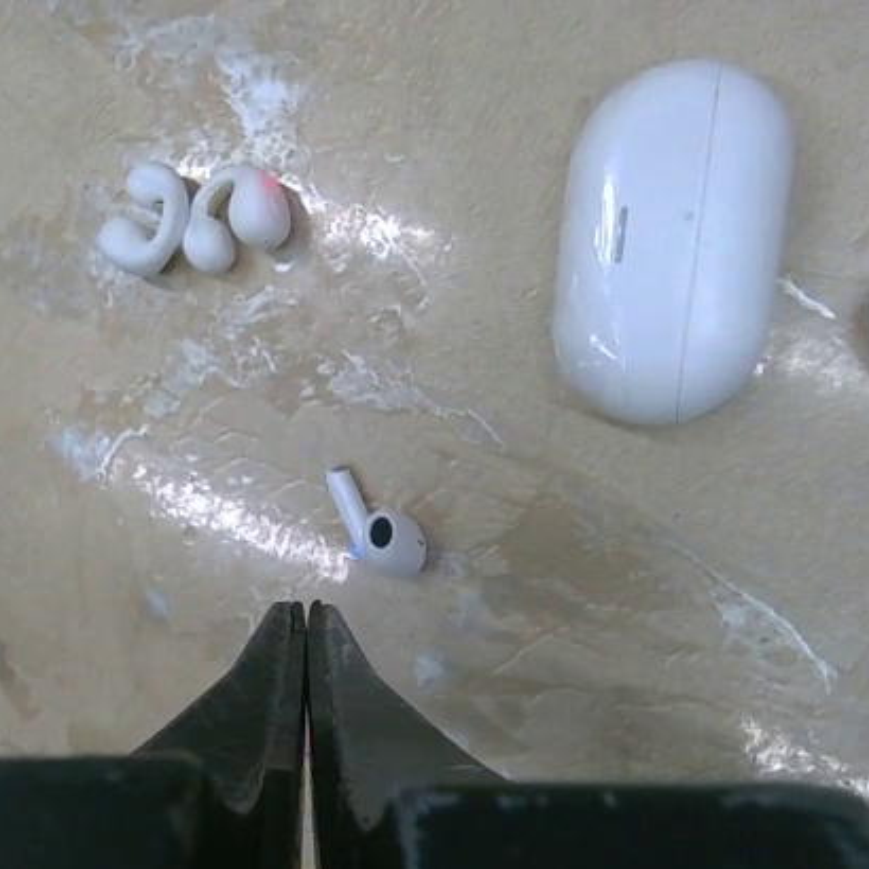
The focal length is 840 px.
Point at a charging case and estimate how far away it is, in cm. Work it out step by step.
Pixel: (683, 160)
Edge pixels: (649, 423), (695, 59)
Span in pixels = sqrt((695 - 649)^2 + (423 - 59)^2) = 367 px
True span: about 6.6 cm
Distance = focal length * true span / span in pixels = 840 * 6.6 / 367 = 15.1 cm
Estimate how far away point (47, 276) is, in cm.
22.9
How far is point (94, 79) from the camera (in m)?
0.218
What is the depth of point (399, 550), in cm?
18.8
